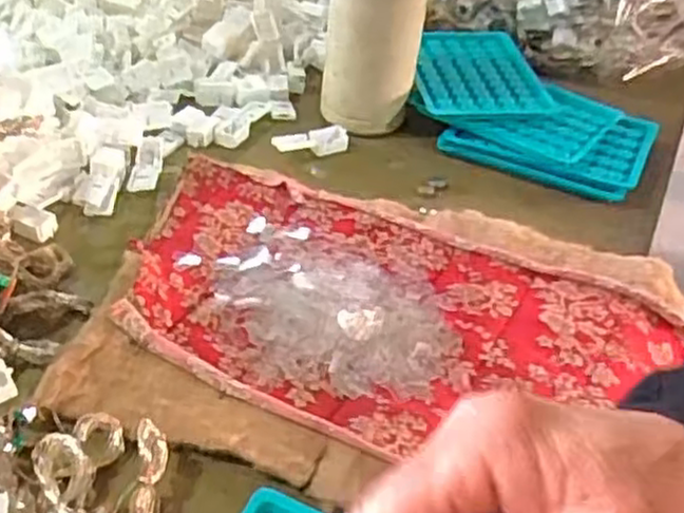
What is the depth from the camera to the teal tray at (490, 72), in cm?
61.5
